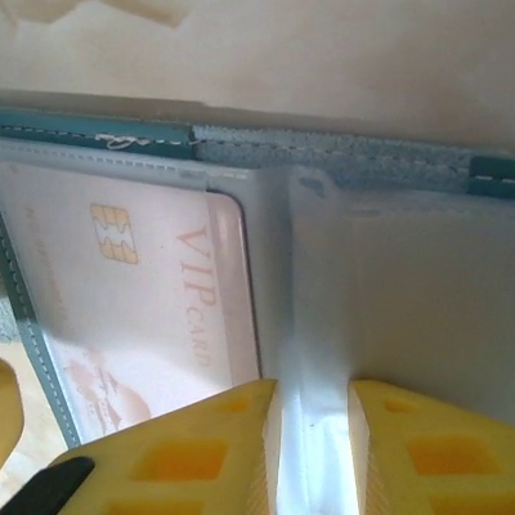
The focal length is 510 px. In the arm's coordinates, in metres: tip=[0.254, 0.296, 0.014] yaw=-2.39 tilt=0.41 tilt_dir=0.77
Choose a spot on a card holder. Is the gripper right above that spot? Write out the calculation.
Card holder: at (433, 269)
Spot straight below the gripper: (323, 392)
Error right in the picture ~ 0.017 m
Error up in the picture ~ 0.031 m
Picture right, in the arm's axes = (cos(yaw), sin(yaw)) = (cos(-2.39), sin(-2.39)) = (-0.731, -0.683)
Picture up, in the arm's axes = (-sin(yaw), cos(yaw)) = (0.683, -0.731)
Move = error right * picture right + error up * picture up = 0.017 * (-0.731, -0.683) + 0.031 * (0.683, -0.731) = (0.009, -0.034) m
Goal = tip + move = (0.254, 0.296) + (0.009, -0.034) = (0.263, 0.262) m
Distance to move = sqrt(0.009**2 + (-0.034)**2) = 0.035 m
Lined up (within 0.02 m)? 0.035 >= 0.02, so no
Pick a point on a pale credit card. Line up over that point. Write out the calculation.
Pale credit card: at (135, 269)
Spot straight below the gripper: (323, 392)
Error right in the picture ~ -0.039 m
Error up in the picture ~ 0.020 m
Picture right, in the arm's axes = (cos(yaw), sin(yaw)) = (cos(-2.39), sin(-2.39)) = (-0.731, -0.683)
Picture up, in the arm's axes = (-sin(yaw), cos(yaw)) = (0.683, -0.731)
Move = error right * picture right + error up * picture up = -0.039 * (-0.731, -0.683) + 0.020 * (0.683, -0.731) = (0.042, 0.012) m
Goal = tip + move = (0.254, 0.296) + (0.042, 0.012) = (0.296, 0.308) m
Distance to move = sqrt(0.042**2 + 0.012**2) = 0.044 m
Lined up before moving (within 0.02 m)? 0.044 >= 0.02, so no
